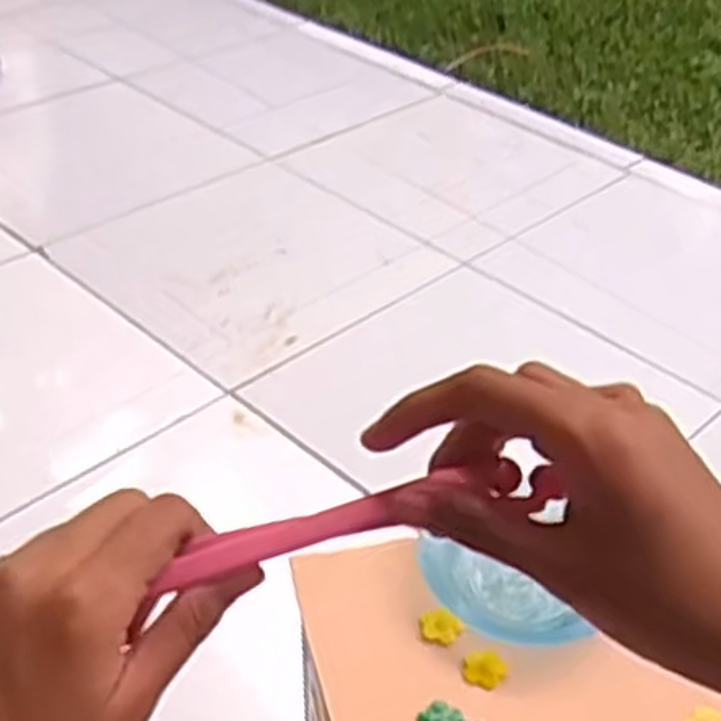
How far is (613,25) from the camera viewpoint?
7.894 ft

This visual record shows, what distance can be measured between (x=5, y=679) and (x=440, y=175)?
119.4 centimetres

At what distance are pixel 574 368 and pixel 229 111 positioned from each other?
0.714 m

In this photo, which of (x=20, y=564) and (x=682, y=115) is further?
(x=682, y=115)

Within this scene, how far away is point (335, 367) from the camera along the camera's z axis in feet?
3.734

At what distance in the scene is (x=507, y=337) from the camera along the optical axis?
46.02 inches

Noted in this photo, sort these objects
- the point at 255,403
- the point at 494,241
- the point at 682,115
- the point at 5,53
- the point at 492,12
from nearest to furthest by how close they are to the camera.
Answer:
1. the point at 255,403
2. the point at 494,241
3. the point at 5,53
4. the point at 682,115
5. the point at 492,12

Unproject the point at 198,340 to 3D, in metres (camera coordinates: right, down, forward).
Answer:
(-0.177, -0.021, 1.114)

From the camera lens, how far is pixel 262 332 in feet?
3.875

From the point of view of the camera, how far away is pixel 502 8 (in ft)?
8.081

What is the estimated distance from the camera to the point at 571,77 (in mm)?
2215

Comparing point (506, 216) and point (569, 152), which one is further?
point (569, 152)

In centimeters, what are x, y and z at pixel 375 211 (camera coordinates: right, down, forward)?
(2.0, -19.7, 134.9)

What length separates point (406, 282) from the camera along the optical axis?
124.3 cm

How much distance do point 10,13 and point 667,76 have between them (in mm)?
1364

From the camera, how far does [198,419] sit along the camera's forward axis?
3.479 ft

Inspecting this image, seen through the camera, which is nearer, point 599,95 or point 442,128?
point 442,128

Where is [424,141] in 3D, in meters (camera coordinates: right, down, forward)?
(0.095, -0.324, 1.505)

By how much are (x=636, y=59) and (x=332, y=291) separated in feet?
4.544

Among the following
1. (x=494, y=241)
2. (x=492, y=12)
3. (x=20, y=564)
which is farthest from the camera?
(x=492, y=12)

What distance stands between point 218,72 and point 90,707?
4.796 ft

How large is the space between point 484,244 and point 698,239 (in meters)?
0.317

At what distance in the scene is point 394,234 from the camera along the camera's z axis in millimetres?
1308
